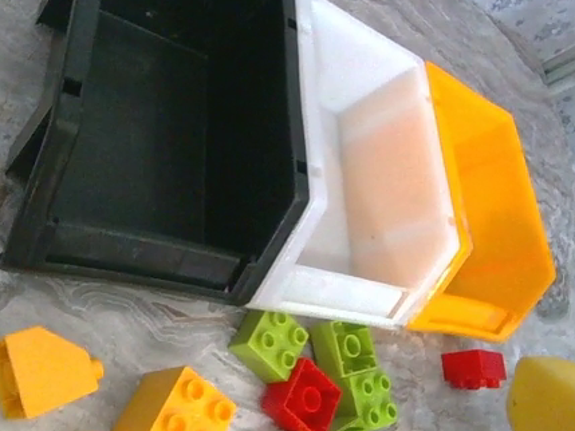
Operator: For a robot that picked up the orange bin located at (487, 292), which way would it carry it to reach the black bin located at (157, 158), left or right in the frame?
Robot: left
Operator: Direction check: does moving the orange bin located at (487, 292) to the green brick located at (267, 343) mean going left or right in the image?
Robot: left
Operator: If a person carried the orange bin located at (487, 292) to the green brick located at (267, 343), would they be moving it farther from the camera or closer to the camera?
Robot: closer
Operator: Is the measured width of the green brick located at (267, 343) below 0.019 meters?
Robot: no
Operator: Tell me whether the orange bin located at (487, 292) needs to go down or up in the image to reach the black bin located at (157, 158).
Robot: up
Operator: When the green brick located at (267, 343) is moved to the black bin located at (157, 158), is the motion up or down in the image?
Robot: up
